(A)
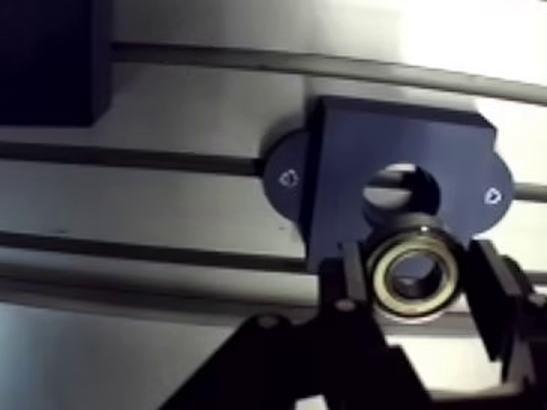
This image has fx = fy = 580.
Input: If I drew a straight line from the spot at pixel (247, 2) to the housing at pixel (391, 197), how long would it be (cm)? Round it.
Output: approx. 11 cm
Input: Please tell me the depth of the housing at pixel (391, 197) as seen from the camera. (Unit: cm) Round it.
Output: approx. 27 cm
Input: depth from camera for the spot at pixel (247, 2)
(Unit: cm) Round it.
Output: approx. 23 cm
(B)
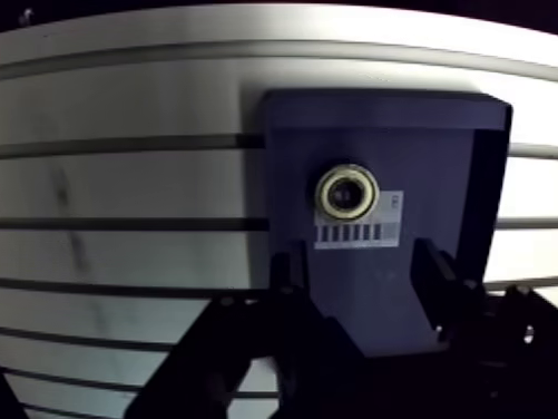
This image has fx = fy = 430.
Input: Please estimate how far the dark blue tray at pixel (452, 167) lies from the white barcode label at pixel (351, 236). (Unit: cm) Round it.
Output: approx. 7 cm
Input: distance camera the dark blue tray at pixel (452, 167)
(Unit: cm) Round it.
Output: approx. 23 cm
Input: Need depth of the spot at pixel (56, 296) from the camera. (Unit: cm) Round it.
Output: approx. 27 cm
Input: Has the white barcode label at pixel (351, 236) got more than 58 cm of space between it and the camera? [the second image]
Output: no
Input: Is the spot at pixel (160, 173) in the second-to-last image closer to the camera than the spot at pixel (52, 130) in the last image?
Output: no
